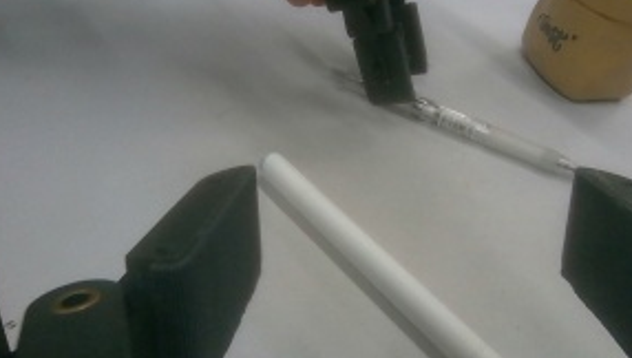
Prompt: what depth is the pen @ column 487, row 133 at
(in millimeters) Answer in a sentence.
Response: Its depth is about 252 mm.

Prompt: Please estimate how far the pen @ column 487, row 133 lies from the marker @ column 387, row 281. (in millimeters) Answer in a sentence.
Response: I get 115 mm.

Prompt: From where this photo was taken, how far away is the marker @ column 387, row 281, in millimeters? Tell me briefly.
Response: 182 mm or so.

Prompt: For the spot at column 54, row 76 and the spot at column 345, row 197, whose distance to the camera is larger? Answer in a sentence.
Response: My answer is the spot at column 54, row 76.

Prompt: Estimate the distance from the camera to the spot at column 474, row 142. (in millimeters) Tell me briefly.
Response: Estimated at 257 mm.

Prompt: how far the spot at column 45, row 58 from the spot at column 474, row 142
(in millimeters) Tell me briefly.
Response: Estimated: 234 mm.

